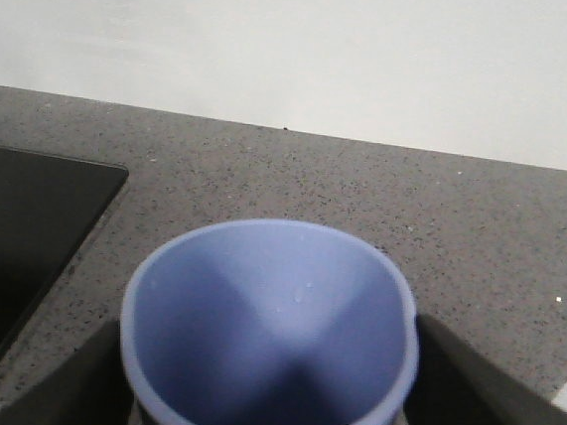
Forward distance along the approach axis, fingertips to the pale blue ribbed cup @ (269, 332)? 1.5in
